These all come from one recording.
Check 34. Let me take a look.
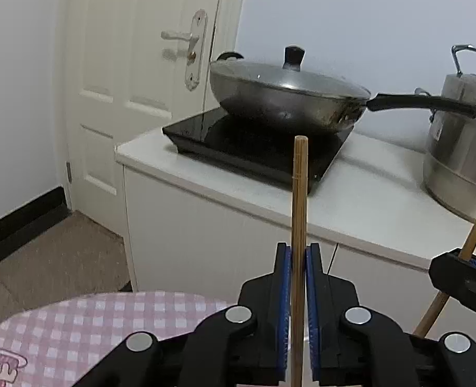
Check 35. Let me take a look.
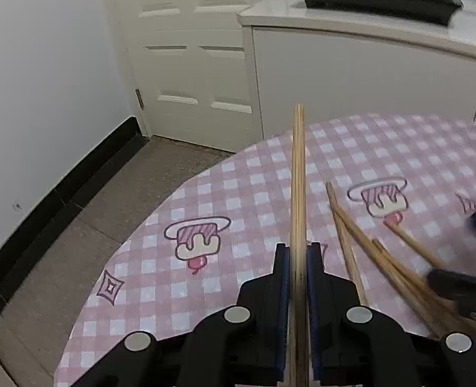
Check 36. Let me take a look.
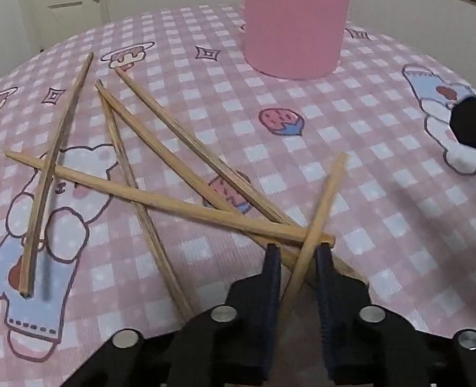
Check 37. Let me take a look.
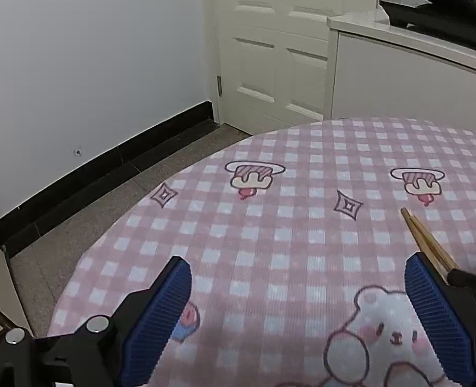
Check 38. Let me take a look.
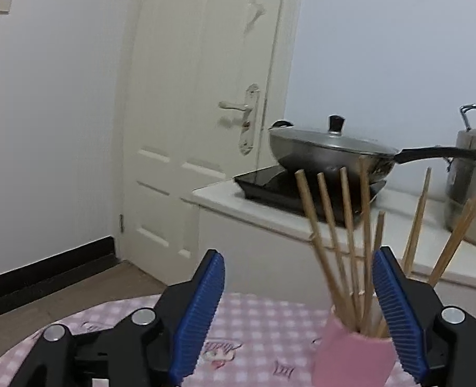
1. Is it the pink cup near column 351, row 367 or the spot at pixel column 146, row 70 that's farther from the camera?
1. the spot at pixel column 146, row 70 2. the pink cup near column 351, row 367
1.
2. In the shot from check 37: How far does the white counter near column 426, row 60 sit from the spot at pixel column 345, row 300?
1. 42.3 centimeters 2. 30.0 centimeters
1.
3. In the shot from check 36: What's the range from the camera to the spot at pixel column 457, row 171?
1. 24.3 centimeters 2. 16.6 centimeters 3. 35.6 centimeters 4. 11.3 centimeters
2.
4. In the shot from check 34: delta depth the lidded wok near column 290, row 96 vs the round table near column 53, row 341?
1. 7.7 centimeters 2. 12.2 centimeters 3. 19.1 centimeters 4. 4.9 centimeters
3.
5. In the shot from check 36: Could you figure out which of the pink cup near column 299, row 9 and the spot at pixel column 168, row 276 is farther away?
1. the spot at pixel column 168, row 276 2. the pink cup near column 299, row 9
2.
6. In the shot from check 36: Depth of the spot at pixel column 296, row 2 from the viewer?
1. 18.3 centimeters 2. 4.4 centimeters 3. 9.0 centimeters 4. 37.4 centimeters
1.
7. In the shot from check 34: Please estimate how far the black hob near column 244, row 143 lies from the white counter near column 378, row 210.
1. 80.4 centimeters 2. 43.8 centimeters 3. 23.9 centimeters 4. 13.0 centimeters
3.
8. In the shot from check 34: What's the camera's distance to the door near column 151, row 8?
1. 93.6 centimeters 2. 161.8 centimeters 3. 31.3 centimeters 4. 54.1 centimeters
1.
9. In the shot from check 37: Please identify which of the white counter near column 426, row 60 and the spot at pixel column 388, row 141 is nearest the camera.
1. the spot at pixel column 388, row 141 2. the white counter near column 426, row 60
1.
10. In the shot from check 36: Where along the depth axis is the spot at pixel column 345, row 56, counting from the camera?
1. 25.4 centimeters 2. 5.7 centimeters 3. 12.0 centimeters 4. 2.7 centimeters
1.
